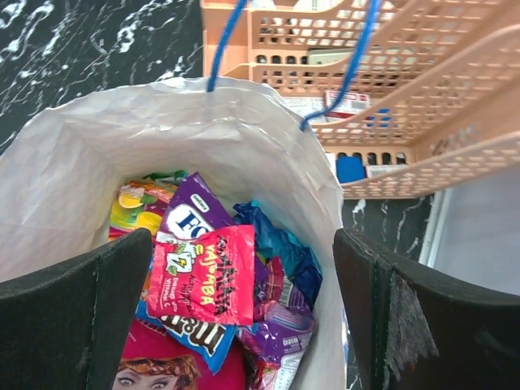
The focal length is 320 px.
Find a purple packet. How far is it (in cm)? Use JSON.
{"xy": [277, 340], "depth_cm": 26.4}
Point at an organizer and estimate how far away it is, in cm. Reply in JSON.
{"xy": [444, 115], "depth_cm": 38.3}
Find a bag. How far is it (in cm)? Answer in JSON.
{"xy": [69, 160], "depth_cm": 24.1}
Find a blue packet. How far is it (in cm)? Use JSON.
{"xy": [273, 241], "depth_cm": 35.8}
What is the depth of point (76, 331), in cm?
8.4
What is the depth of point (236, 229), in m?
0.301
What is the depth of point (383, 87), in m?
0.472
